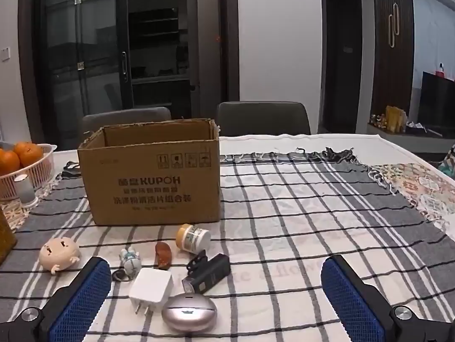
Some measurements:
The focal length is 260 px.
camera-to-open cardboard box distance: 39.8 cm.
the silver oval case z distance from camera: 25.6 cm.
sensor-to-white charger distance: 29.2 cm.
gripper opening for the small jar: 5.2 cm.
